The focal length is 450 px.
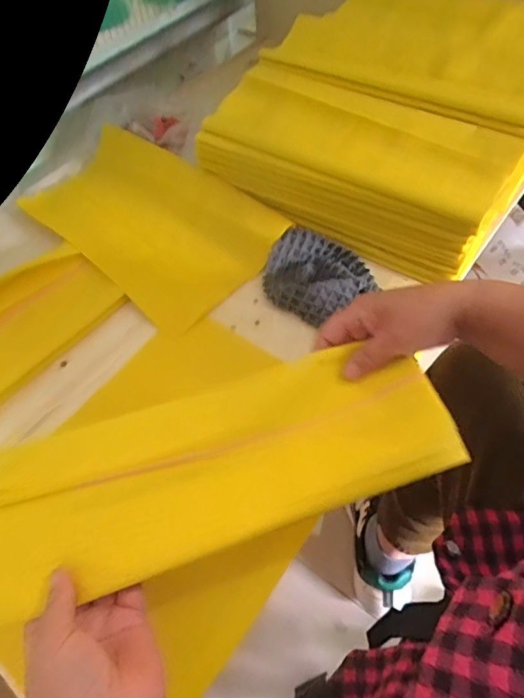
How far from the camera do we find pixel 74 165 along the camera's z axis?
2.454 feet

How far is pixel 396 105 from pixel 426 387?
37.8 centimetres

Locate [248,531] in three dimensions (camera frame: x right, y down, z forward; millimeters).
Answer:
(-10, 128, 318)

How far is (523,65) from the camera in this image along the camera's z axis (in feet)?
1.73

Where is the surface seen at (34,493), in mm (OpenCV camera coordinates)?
(-168, 107, 334)

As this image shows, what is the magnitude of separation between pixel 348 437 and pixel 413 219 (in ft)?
0.89

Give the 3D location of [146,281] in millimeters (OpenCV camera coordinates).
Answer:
(-153, -90, 599)

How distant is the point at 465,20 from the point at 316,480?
633mm

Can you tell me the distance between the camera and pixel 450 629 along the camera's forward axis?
0.21m

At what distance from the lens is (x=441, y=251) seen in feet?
1.65

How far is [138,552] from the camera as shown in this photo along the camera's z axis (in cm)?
31.6

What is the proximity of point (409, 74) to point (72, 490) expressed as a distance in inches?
24.47

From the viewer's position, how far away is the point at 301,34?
634 millimetres

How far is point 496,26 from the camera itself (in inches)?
23.02

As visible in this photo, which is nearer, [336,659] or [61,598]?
[61,598]

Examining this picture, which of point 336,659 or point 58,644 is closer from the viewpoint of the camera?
point 58,644

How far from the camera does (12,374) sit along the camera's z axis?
1.753ft

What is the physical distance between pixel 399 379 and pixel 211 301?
29.2cm

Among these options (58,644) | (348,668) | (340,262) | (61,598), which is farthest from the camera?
(340,262)

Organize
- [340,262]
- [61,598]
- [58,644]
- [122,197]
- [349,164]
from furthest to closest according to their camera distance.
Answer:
1. [122,197]
2. [340,262]
3. [349,164]
4. [61,598]
5. [58,644]

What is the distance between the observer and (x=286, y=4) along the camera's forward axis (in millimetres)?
929

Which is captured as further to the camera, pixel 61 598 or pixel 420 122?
pixel 420 122

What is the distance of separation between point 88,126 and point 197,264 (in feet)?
1.21
